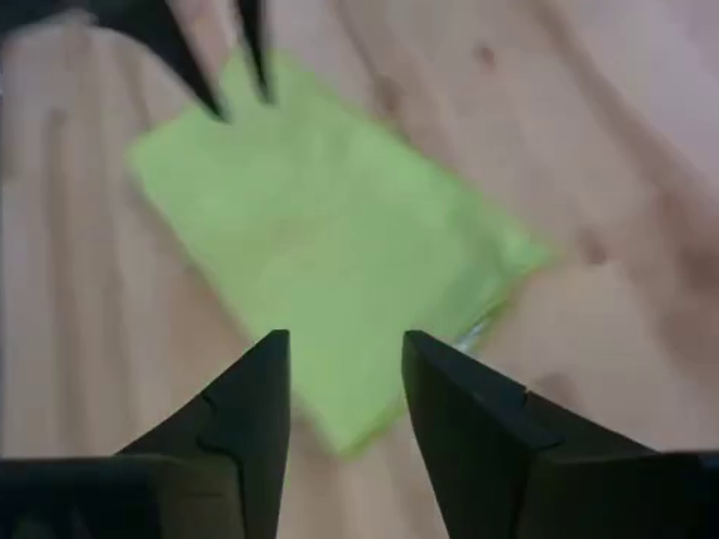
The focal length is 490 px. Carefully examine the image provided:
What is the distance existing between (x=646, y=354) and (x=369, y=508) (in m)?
0.16

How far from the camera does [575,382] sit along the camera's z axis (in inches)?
9.95

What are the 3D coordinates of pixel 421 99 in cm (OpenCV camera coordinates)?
(4.0, -11.2, 32.6)

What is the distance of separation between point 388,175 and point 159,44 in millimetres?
155

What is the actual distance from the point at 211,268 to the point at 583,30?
28.1cm

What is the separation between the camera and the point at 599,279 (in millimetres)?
263

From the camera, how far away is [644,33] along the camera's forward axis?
293 millimetres

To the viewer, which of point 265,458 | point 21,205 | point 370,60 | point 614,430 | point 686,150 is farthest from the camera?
point 21,205

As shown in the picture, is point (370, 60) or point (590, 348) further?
point (370, 60)

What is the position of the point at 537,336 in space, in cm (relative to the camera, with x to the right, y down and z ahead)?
(9.2, 3.5, 26.4)

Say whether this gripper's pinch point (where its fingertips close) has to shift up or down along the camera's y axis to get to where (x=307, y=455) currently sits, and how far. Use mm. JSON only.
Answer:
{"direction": "down", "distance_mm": 90}

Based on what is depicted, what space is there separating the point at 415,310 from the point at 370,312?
2.7 centimetres

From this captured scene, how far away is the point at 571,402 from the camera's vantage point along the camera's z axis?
25.1 cm

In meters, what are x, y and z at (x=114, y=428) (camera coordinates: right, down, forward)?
(-0.172, 0.112, 0.327)

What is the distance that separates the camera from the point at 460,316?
27.9cm

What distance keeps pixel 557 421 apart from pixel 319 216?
26.6 centimetres

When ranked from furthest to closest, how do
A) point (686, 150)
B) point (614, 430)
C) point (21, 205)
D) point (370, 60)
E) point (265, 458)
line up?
point (21, 205) > point (370, 60) > point (686, 150) > point (614, 430) > point (265, 458)

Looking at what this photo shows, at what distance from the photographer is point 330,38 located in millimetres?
366

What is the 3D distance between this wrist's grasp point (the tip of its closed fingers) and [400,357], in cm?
17.7

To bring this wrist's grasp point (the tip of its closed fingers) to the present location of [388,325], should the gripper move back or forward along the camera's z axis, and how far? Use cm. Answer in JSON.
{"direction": "forward", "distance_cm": 18.0}

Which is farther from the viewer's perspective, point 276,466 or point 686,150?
point 686,150

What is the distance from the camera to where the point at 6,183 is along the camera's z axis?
0.45m

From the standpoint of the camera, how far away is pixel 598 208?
27.3cm

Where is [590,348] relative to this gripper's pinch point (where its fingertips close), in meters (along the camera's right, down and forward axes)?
(0.115, 0.021, 0.145)

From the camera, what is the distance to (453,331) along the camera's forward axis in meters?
0.28

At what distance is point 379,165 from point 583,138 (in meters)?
0.12
